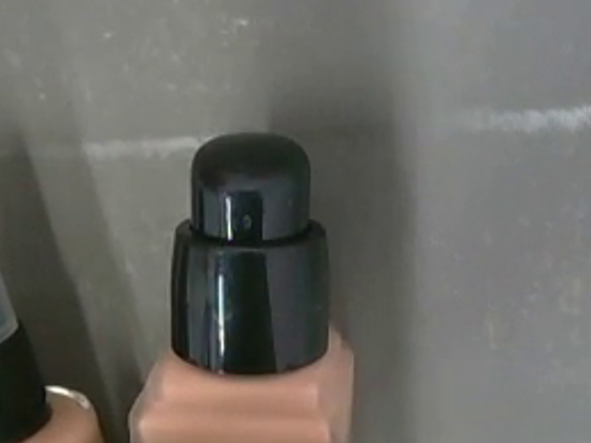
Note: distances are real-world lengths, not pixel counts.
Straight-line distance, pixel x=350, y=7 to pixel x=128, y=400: 7.9 centimetres.
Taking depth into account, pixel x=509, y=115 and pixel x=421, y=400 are 5.1 centimetres apart.
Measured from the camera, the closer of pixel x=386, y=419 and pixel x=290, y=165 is pixel x=290, y=165.
